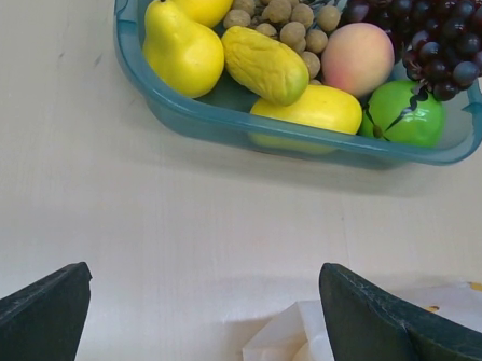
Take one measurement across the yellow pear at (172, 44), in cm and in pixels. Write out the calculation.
Real size ≈ 7.6 cm
Edges: (144, 24), (218, 78)
Size in the image = sqrt((218 - 144)^2 + (78 - 24)^2) = 92 px
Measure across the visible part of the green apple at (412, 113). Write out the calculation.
Real size ≈ 7.2 cm
Edges: (367, 104), (443, 120)
Size in the image = sqrt((443 - 367)^2 + (120 - 104)^2) = 78 px
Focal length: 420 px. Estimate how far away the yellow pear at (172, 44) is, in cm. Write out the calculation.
Distance = focal length * real size / size in the image = 420 * 7.6 / 92 = 34.7 cm
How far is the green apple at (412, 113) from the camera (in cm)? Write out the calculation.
Distance = focal length * real size / size in the image = 420 * 7.2 / 78 = 38.8 cm
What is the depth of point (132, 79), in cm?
32.2
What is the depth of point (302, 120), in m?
0.378
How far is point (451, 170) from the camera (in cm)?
48.9
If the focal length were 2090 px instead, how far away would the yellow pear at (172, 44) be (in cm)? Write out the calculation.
Distance = focal length * real size / size in the image = 2090 * 7.6 / 92 = 172.7 cm
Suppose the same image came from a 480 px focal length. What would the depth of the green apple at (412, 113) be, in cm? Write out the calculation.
Distance = focal length * real size / size in the image = 480 * 7.2 / 78 = 44.3 cm
